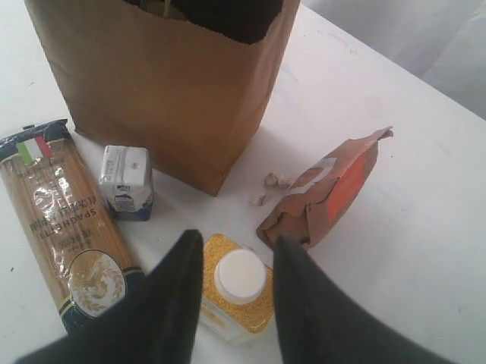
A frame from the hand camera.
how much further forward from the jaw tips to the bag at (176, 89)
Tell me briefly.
Around 20.7 centimeters forward.
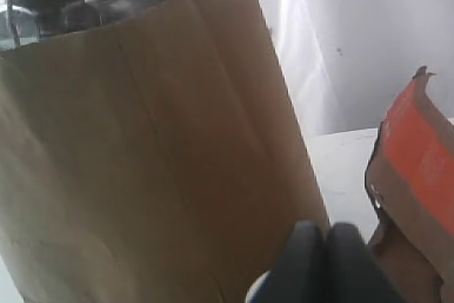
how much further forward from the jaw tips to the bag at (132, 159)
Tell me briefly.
Around 19.5 centimeters forward.
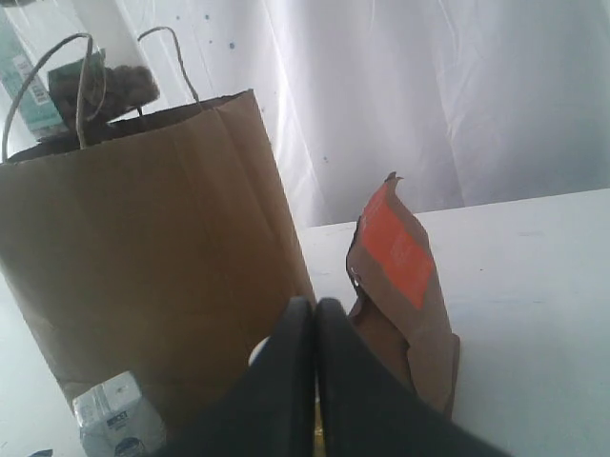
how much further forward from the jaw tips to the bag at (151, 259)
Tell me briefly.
Around 19.6 centimeters forward.
